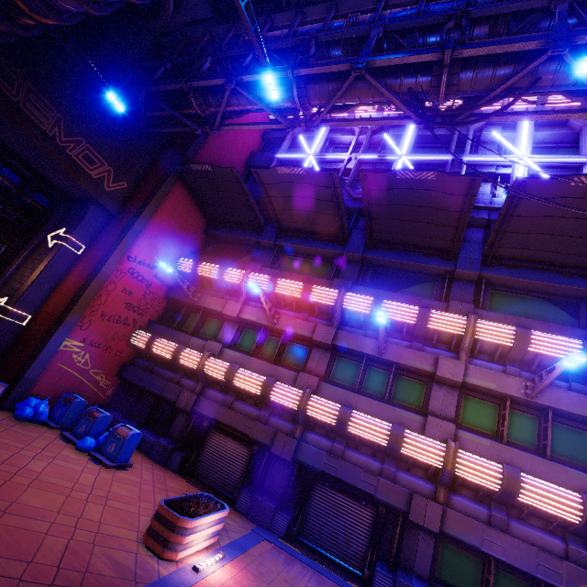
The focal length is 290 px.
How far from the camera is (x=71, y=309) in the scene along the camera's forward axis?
12344 millimetres

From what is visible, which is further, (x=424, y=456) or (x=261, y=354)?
(x=261, y=354)

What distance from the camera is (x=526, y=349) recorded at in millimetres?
10258

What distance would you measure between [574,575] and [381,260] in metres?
11.5

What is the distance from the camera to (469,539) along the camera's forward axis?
866cm

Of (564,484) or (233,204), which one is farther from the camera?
(233,204)

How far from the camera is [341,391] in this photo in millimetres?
11648

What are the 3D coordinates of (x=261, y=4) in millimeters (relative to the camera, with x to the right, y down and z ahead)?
(-1406, -12856, 13039)

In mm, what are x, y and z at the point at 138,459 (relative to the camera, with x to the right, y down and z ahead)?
(-6182, 6620, 11672)

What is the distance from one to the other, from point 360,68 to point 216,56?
7.59m

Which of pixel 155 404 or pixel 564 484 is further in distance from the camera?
pixel 155 404

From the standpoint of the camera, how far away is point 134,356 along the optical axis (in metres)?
15.7

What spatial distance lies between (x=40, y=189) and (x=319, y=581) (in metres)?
20.3

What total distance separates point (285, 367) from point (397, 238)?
7.87m

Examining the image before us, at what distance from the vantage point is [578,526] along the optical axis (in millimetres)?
8000

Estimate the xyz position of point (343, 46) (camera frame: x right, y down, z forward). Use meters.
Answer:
(1.94, -9.57, 11.37)

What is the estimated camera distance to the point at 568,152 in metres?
14.8

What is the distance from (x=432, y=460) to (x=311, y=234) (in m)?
11.1

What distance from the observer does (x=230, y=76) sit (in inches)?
445

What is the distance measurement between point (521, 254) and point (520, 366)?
173 inches

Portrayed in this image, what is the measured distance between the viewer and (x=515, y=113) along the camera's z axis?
29.5 feet

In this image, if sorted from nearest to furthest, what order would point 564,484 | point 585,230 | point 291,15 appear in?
point 564,484, point 585,230, point 291,15

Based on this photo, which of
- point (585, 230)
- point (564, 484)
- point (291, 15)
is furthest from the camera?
point (291, 15)
